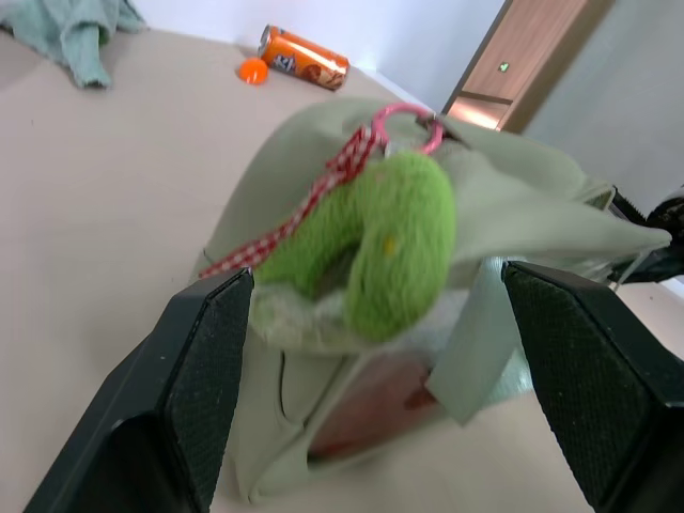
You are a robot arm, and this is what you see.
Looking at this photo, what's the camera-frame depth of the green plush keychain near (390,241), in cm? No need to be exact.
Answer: Close to 9 centimeters.
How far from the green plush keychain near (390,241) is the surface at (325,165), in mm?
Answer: Around 51 millimeters, point to point.
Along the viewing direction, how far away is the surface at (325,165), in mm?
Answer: Close to 133 millimeters.
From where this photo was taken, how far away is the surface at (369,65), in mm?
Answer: I'd say 974 millimeters.
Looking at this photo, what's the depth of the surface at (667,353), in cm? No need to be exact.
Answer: It's 6 centimeters away.
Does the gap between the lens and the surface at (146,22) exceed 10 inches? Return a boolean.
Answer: true
